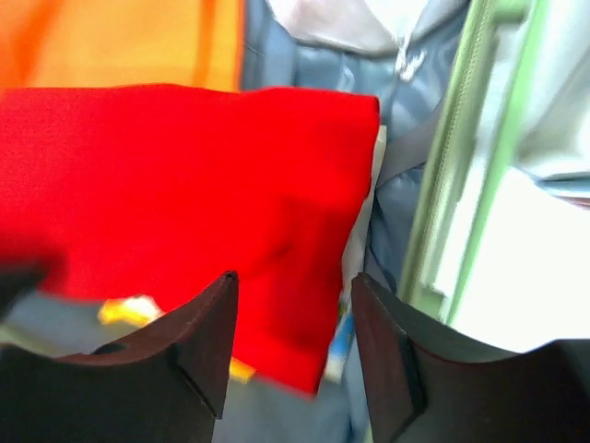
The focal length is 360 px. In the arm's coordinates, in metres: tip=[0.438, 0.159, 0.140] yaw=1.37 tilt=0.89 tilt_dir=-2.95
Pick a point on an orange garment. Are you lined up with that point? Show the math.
Orange garment: at (76, 43)
Where the gripper would land if lowered straight down: (336, 262)
Offset right in the image: about -0.217 m
Offset up in the image: about 0.159 m
Image right, in the arm's axes = (cos(yaw), sin(yaw)) = (cos(1.37), sin(1.37)) = (0.199, 0.980)
Image up, in the arm's axes = (-sin(yaw), cos(yaw)) = (-0.980, 0.199)
Move = offset right * image right + offset up * image up = -0.217 * (0.199, 0.980) + 0.159 * (-0.980, 0.199) = (-0.199, -0.181) m
Target = tip + move = (0.438, 0.159) + (-0.199, -0.181) = (0.239, -0.022) m
Length of the move = sqrt((-0.199)^2 + (-0.181)^2) = 0.269 m
Lined up (within 0.02 m)? 0.269 >= 0.02, so no
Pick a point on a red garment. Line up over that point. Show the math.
Red garment: at (152, 189)
Where the gripper would land if lowered straight down: (336, 262)
Offset right in the image: about -0.110 m
Offset up in the image: about 0.041 m
Image right, in the arm's axes = (cos(yaw), sin(yaw)) = (cos(1.37), sin(1.37)) = (0.199, 0.980)
Image up, in the arm's axes = (-sin(yaw), cos(yaw)) = (-0.980, 0.199)
Move = offset right * image right + offset up * image up = -0.110 * (0.199, 0.980) + 0.041 * (-0.980, 0.199) = (-0.062, -0.100) m
Target = tip + move = (0.438, 0.159) + (-0.062, -0.100) = (0.376, 0.059) m
Length of the move = sqrt((-0.062)^2 + (-0.100)^2) = 0.118 m
Lined up to begin with (within 0.02 m)? 0.118 >= 0.02, so no
